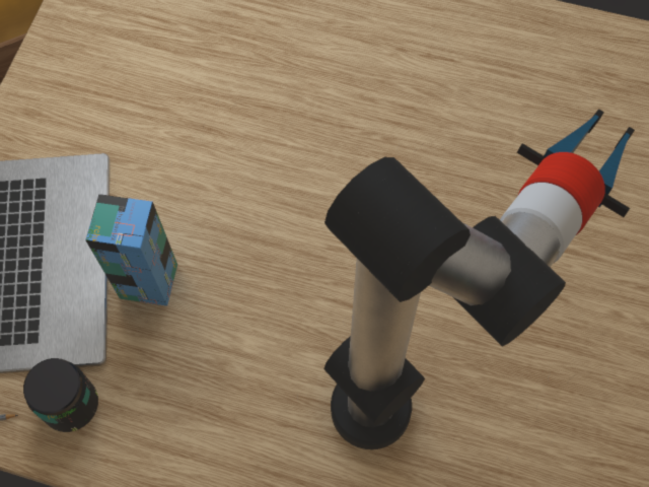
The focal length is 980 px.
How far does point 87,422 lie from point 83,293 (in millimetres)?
189

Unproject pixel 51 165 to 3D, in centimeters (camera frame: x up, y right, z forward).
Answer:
(11.8, -41.7, 149.8)

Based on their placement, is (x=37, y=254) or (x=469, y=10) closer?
(x=37, y=254)

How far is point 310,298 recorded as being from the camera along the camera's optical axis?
55.69 inches

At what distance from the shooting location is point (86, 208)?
1.467m

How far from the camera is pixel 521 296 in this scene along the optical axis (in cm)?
87.1

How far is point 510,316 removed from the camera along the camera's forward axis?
2.868 ft

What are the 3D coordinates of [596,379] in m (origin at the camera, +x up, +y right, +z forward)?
(-0.189, 0.376, 1.357)

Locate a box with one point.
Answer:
(132, 249)

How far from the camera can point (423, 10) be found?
5.308 ft

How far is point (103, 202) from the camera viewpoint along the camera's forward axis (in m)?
1.253

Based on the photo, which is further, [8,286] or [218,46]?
[218,46]

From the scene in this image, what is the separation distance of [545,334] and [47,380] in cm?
68.2

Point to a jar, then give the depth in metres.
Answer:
(60, 395), 1.263 metres

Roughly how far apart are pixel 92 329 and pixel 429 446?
0.498 meters

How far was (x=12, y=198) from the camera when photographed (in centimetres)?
147.6

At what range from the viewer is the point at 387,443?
1.307m

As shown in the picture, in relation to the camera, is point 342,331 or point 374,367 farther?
point 342,331

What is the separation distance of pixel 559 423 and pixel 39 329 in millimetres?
736
